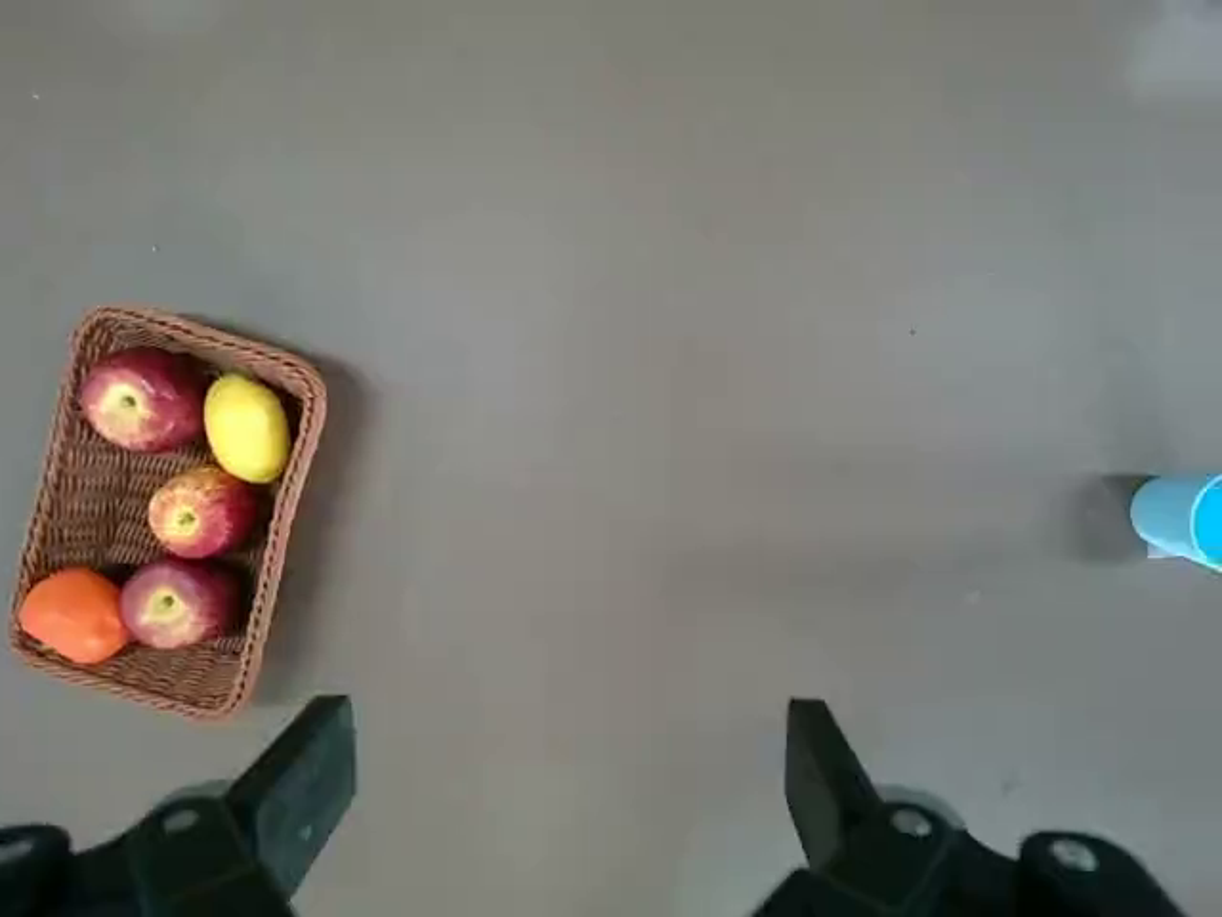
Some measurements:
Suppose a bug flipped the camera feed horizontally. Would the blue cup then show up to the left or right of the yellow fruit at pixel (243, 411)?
left
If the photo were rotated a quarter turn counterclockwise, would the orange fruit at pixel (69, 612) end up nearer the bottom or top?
bottom
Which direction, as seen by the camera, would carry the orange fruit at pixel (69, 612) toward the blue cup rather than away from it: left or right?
right
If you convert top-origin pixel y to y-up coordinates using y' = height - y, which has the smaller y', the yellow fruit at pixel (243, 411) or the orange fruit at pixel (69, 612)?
the orange fruit
